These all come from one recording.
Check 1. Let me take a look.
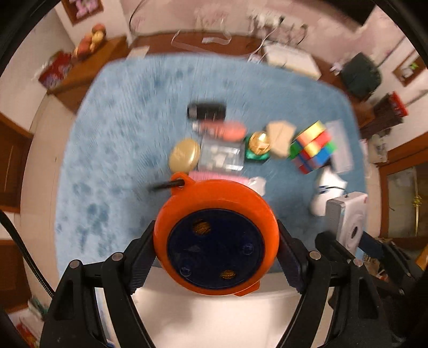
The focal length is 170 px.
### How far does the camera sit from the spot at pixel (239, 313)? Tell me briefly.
Depth: 194mm.

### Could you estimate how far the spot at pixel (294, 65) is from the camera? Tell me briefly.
About 643mm from the camera.

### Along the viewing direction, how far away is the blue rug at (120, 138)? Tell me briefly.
That's 244mm.

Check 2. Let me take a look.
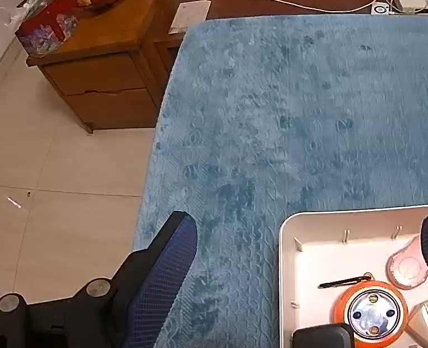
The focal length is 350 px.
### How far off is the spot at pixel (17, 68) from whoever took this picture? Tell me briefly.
Close to 1937mm.

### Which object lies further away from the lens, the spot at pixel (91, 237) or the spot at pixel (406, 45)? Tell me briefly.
The spot at pixel (91, 237) is the more distant one.

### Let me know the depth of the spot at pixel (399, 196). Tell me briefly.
About 378mm.

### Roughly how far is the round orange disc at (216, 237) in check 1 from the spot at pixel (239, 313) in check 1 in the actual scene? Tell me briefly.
About 217mm.

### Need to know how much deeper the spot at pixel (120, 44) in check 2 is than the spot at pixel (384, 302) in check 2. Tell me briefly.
679mm behind.

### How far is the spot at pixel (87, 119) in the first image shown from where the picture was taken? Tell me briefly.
The camera is 249mm from the spot at pixel (87, 119) in the first image shown.

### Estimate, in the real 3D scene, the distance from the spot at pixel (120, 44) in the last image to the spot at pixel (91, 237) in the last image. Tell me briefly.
About 700mm, straight-line.

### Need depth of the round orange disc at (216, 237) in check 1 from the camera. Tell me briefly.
Approximately 82mm.

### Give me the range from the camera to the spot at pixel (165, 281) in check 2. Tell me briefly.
That's 101mm.

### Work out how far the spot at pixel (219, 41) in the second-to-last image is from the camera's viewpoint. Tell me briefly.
About 719mm.

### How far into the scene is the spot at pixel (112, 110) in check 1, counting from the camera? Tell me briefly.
Its depth is about 255mm.

